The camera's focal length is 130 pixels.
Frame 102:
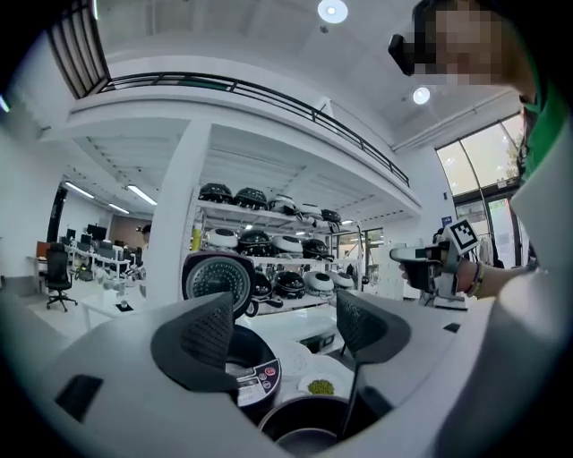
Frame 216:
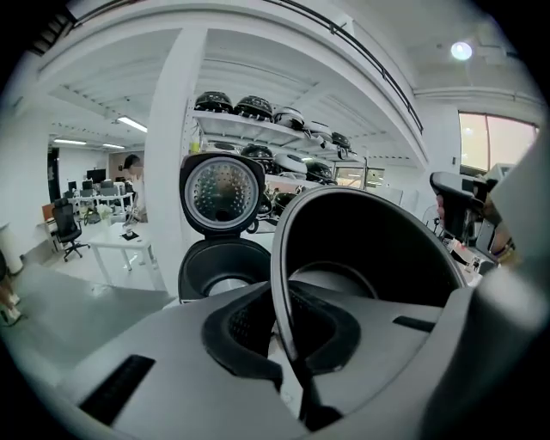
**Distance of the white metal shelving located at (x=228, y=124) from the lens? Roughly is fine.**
About 0.9 m.

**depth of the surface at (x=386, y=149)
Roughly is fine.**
It's about 3.0 m away.

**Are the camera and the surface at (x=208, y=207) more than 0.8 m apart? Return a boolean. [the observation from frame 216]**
False

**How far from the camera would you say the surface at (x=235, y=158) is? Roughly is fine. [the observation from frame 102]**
The surface at (x=235, y=158) sits about 2.0 m away.

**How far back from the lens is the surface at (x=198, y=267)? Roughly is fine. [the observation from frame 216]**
Around 0.4 m.

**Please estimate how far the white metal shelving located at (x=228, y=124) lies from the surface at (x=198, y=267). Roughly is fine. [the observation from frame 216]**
roughly 1.1 m

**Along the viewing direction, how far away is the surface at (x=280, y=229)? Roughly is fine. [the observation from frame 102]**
About 2.0 m from the camera.

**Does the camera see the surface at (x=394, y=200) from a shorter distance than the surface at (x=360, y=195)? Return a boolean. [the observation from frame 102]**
True

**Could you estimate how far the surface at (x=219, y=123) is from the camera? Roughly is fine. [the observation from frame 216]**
About 0.9 m.

